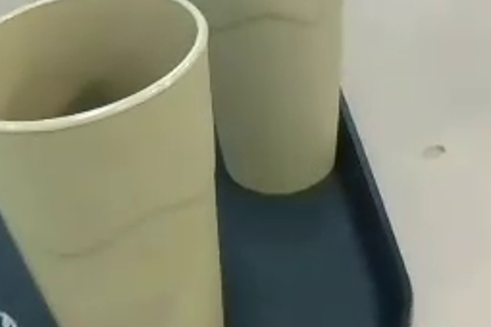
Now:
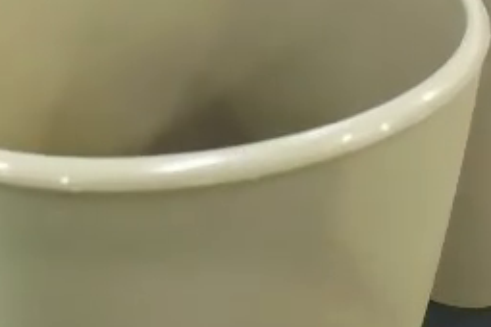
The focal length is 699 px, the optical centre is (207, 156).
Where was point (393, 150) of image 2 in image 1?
[166, 96]
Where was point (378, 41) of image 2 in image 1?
[173, 44]
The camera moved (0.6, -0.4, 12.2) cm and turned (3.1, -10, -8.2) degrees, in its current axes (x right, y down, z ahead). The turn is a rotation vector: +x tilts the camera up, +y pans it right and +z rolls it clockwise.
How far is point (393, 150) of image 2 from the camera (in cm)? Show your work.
Match in image 1: (166, 96)
Lens distortion: small
With the camera's turn undone = (166, 96) rotated by (-3.1, 10, 8.2) degrees = (294, 137)
Disparity in x = 294 - 393 = -99 px
Pixels from centre = 294 - 207 = 87 px
Depth = (focal length * move right - pixels from centre * move ahead) / disparity = (699 * 0.6 - 87 * 12.2) / (-99) = (419.4 - 1061.4) / (-99) = -642 / (-99) = 6.5 cm
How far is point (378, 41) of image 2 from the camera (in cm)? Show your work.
Match in image 1: (173, 44)
Lens distortion: small
With the camera's turn undone = (173, 44) rotated by (-3.1, 10, 8.2) degrees = (309, 87)
Disparity in x = 309 - 378 = -69 px
Pixels from centre = 309 - 207 = 102 px
Depth = (focal length * move right - pixels from centre * move ahead) / disparity = (699 * 0.6 - 102 * 12.2) / (-69) = (419.4 - 1244.4) / (-69) = -825 / (-69) = 12.0 cm
